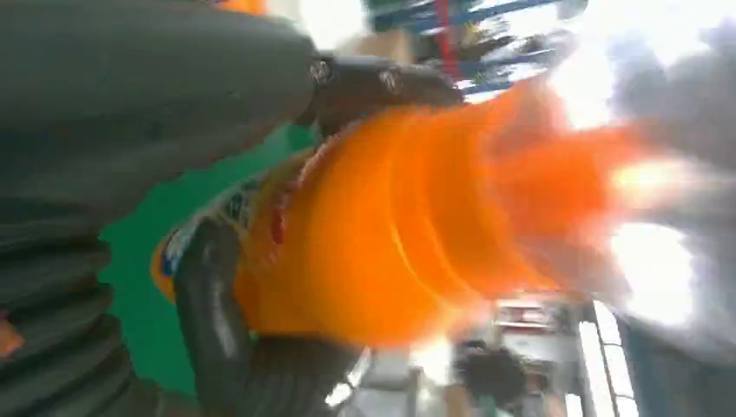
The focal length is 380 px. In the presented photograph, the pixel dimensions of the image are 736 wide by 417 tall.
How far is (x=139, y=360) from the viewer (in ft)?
1.22

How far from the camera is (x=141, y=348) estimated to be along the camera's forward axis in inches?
14.74

